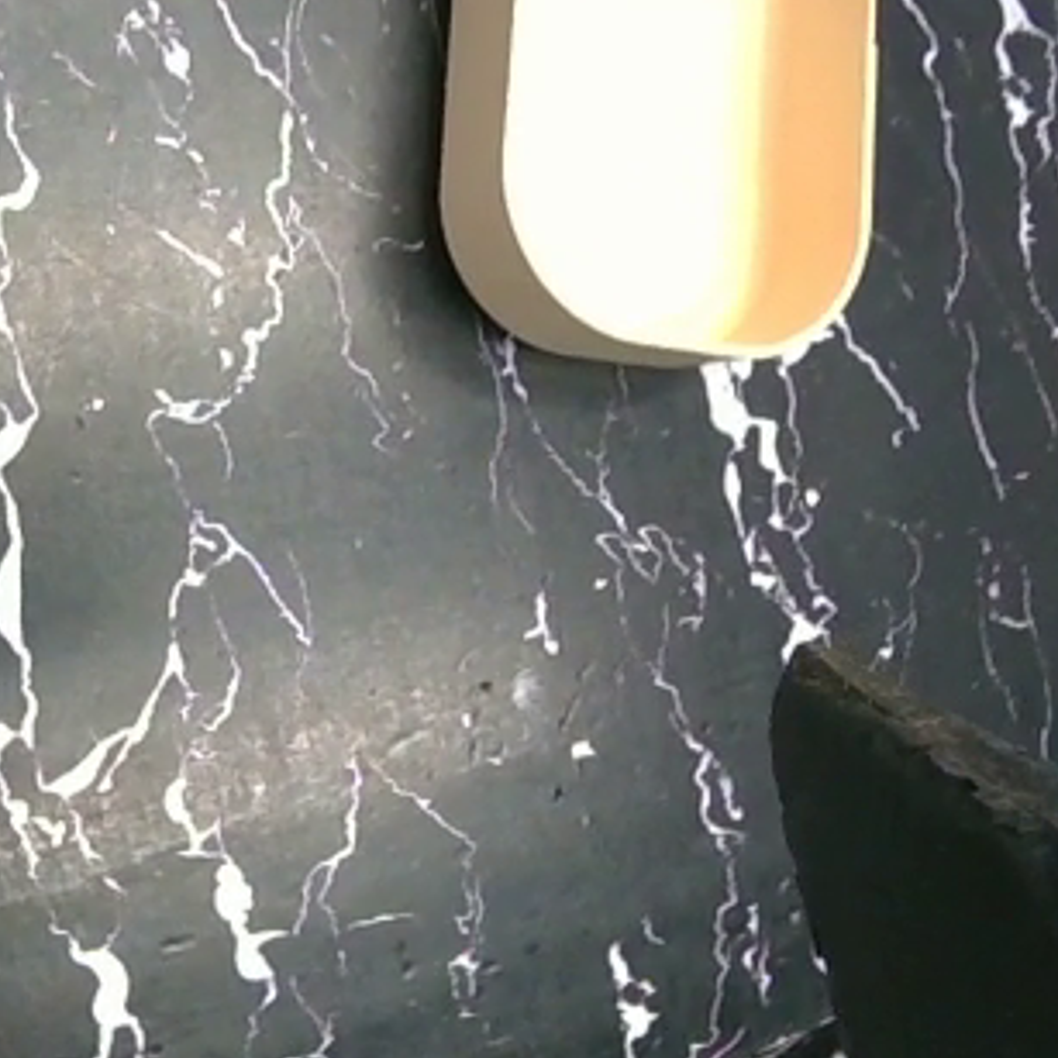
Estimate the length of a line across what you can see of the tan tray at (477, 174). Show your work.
Real size ~ 10.6 cm
Edge pixels: (458, 1), (874, 24)
Apparent size = sqrt((874 - 458)**2 + (24 - 1)**2) = 417 px
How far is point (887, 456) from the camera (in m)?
0.388
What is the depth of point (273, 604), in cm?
31.8
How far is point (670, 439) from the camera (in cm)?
36.0
